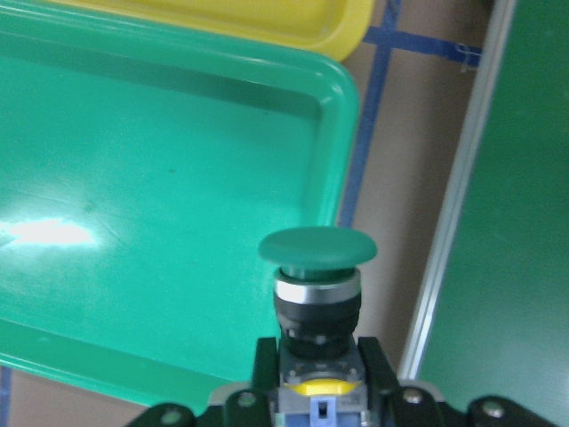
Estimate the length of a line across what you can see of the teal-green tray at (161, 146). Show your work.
Actual span ≈ 24.8 cm
Opposite edges: (116, 396), (183, 30)
Apparent span = √((183 - 116)² + (396 - 30)²) = 372 px
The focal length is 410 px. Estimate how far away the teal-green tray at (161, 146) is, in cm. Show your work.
Distance = focal length · actual span / apparent span = 410 · 24.8 / 372 = 27.3 cm
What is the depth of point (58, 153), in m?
0.286
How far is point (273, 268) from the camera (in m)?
0.283
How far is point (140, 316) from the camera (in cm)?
30.2
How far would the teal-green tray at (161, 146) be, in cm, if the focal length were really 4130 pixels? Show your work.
Distance = focal length · actual span / apparent span = 4130 · 24.8 / 372 = 275.3 cm
